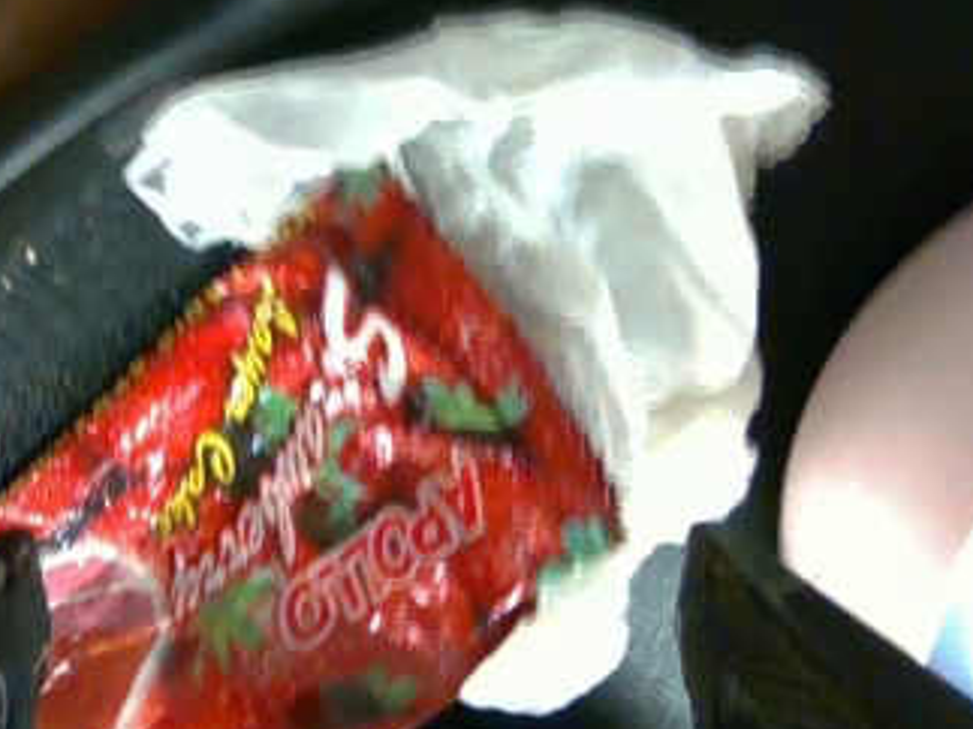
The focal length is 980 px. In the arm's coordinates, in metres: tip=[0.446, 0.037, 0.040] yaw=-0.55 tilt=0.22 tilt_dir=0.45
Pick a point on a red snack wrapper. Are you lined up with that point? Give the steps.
Red snack wrapper: pixel (311, 504)
Where the gripper would land: (338, 454)
Error right in the image: about -0.003 m
Error up in the image: about -0.008 m
Image right, in the arm's axes = (cos(yaw), sin(yaw)) = (cos(-0.55), sin(-0.55)) = (0.853, -0.523)
Image up, in the arm's axes = (-sin(yaw), cos(yaw)) = (0.523, 0.853)
Move = error right * image right + error up * image up = -0.003 * (0.853, -0.523) + (-0.008) * (0.523, 0.853) = (-0.007, -0.005) m
Goal = tip + move = (0.446, 0.037) + (-0.007, -0.005) = (0.439, 0.032) m
Length of the move = sqrt((-0.007)^2 + (-0.005)^2) = 0.009 m
Lined up (within 0.02 m)? 0.009 < 0.02, so yes
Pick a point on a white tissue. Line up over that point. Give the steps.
White tissue: pixel (570, 134)
Where the gripper would land: (338, 454)
Error right in the image: about 0.027 m
Error up in the image: about 0.039 m
Image right, in the arm's axes = (cos(yaw), sin(yaw)) = (cos(-0.55), sin(-0.55)) = (0.853, -0.523)
Image up, in the arm's axes = (-sin(yaw), cos(yaw)) = (0.523, 0.853)
Move = error right * image right + error up * image up = 0.027 * (0.853, -0.523) + 0.039 * (0.523, 0.853) = (0.043, 0.019) m
Goal = tip + move = (0.446, 0.037) + (0.043, 0.019) = (0.489, 0.056) m
Length of the move = sqrt(0.043^2 + 0.019^2) = 0.047 m
Lined up already (within 0.02 m)? 0.047 >= 0.02, so no
